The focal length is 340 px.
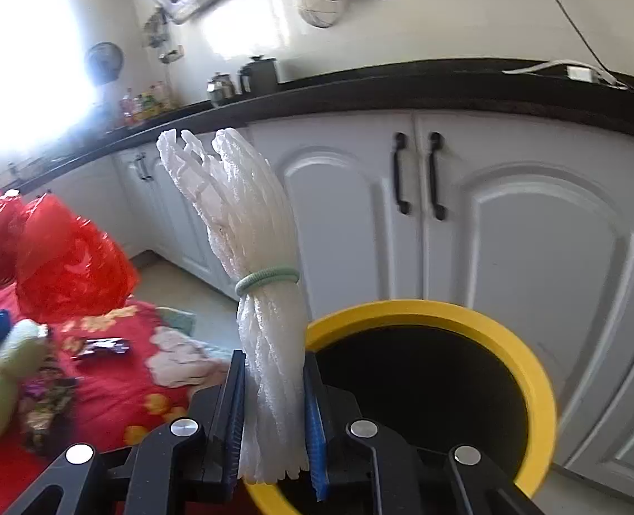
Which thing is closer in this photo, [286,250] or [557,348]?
[286,250]

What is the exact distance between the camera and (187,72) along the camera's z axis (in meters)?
1.701

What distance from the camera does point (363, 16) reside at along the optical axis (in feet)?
3.050

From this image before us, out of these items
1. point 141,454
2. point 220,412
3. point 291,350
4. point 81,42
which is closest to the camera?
point 141,454

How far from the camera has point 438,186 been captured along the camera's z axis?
474 millimetres

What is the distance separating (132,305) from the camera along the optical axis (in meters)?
0.334

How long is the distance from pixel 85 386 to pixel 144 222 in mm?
1553

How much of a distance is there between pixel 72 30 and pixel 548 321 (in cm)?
276.4

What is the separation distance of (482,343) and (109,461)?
0.338 m

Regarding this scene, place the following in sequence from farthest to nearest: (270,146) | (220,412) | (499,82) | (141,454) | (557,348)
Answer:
(270,146) > (557,348) > (499,82) > (220,412) > (141,454)

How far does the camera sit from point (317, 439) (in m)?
0.076

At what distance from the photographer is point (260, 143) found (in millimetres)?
709

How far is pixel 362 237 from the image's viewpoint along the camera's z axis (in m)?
0.636

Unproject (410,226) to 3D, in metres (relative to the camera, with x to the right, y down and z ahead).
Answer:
(0.154, -0.051, 0.548)

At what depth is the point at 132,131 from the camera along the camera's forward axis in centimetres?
130.2

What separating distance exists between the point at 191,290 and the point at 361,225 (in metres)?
1.070

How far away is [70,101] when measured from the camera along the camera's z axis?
5.386ft

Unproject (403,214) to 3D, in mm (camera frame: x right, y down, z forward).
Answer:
(142, -70, 546)

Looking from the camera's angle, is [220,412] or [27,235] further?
[27,235]

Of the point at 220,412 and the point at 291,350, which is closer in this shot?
the point at 220,412

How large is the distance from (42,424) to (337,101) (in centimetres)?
56.0

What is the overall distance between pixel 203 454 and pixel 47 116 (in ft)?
8.021

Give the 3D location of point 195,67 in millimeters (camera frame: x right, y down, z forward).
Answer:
(-649, -1088, 1637)
